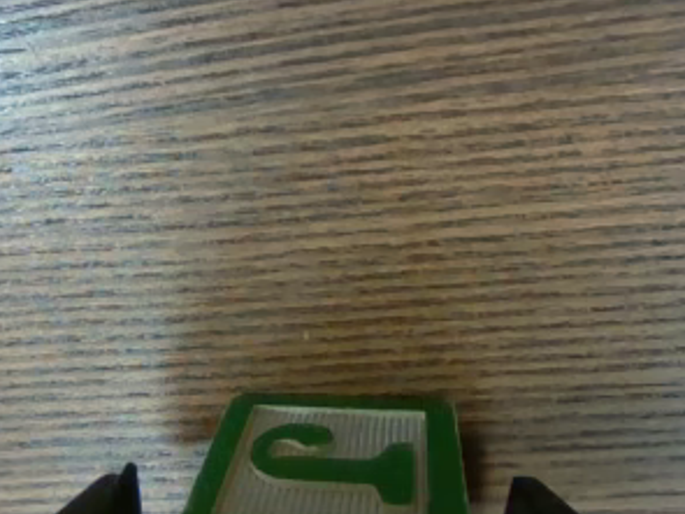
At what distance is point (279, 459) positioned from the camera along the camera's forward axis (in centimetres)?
8.8

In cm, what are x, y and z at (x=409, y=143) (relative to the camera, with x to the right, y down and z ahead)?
(0.8, -1.4, 9.0)

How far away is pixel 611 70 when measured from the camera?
8.6cm

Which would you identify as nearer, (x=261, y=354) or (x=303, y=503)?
(x=303, y=503)

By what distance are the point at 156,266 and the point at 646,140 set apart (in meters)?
0.06

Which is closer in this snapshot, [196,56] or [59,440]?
[196,56]

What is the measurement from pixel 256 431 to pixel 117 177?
0.04 meters

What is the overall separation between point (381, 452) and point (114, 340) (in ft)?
0.13

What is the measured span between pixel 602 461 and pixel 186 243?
0.06 meters

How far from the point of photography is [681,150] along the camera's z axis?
88 millimetres

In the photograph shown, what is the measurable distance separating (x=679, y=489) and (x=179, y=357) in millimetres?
69

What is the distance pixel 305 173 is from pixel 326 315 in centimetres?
1.9

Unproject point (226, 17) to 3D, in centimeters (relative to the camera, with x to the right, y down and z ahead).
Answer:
(-1.4, -2.8, 8.8)

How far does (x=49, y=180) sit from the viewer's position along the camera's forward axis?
3.79 inches

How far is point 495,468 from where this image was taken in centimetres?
10.4

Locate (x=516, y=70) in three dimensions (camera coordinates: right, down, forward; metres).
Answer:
(0.020, -0.021, 0.087)

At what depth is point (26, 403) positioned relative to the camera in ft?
0.35

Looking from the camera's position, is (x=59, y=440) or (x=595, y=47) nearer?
(x=595, y=47)

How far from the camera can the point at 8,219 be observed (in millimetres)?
99

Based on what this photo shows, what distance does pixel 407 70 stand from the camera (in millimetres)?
88

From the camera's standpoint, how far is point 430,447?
9.1 centimetres
